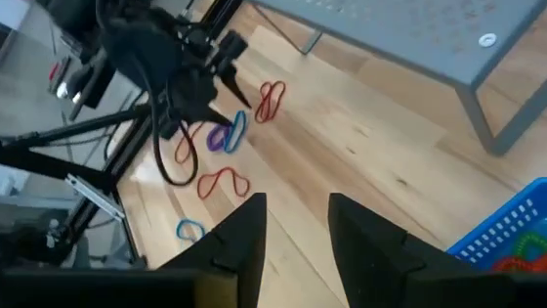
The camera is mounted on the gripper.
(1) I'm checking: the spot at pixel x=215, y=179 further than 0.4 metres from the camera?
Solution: yes
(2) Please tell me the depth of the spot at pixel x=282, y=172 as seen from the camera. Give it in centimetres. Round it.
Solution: 46 centimetres, roughly.
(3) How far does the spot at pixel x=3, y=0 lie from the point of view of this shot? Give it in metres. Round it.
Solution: Around 3.80 metres.
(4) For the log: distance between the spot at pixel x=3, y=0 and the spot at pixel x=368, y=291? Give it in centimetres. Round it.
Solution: Best guess: 537 centimetres.
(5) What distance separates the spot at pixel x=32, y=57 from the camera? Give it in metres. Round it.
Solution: Roughly 3.92 metres from the viewpoint.
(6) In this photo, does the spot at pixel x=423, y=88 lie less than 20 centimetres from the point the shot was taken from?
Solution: no
